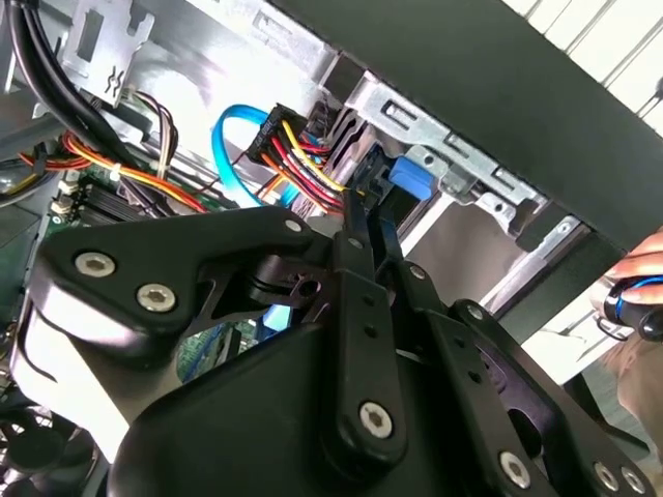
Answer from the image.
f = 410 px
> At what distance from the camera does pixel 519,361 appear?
10.2 centimeters
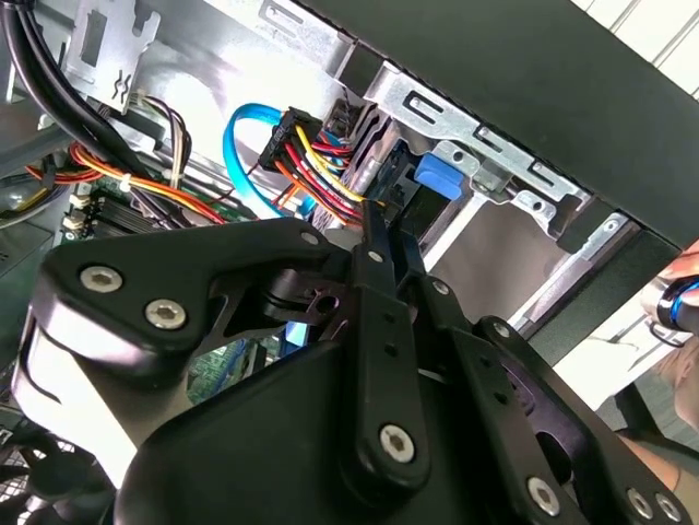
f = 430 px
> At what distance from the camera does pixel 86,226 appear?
30.6 centimeters
